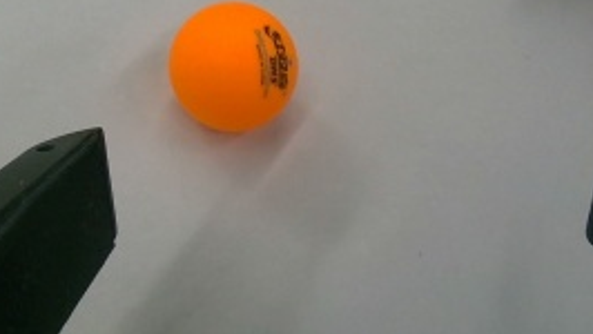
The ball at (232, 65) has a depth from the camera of 13.6 cm.
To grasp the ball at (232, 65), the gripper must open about 3.9 cm.
